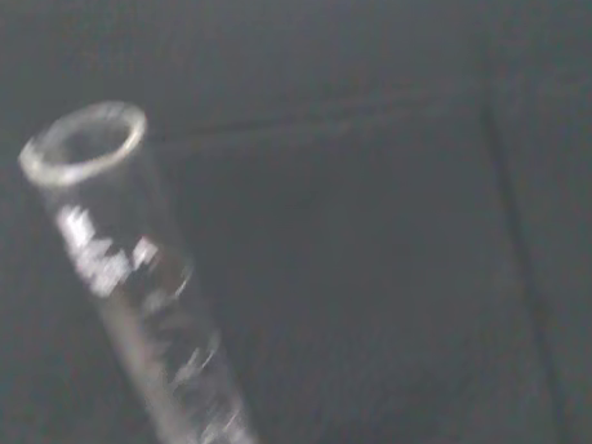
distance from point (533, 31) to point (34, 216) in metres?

0.376 m.

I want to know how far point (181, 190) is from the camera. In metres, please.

0.517 m.

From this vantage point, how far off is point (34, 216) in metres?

0.528 m.

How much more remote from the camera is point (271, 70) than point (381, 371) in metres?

0.243 m.

